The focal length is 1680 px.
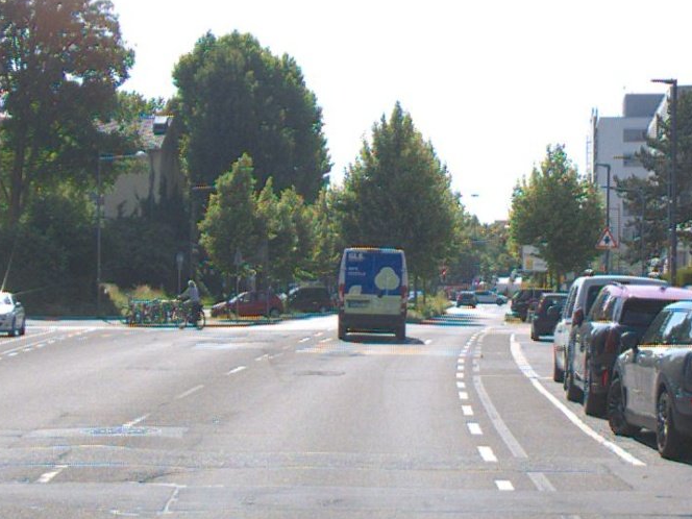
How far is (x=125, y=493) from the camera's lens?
471 inches

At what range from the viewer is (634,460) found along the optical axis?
581 inches

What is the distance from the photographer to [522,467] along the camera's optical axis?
13.9 m

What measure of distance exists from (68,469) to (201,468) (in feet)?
3.51

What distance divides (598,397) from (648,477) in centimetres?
796

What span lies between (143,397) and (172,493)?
32.7 feet

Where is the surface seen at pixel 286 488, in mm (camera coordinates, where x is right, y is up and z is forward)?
(-441, -1616, 12476)

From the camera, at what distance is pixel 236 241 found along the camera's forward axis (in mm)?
80038

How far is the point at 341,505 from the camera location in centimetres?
1139

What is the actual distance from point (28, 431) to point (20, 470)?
11.9 ft

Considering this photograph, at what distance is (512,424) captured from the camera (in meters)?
18.5

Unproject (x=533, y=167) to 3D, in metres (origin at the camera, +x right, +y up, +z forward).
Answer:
(8.86, 4.16, 79.52)

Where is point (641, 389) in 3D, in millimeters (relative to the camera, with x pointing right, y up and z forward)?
(3071, -1288, 17423)

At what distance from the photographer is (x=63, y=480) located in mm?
12668

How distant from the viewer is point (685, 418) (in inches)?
613

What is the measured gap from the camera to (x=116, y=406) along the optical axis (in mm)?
20063
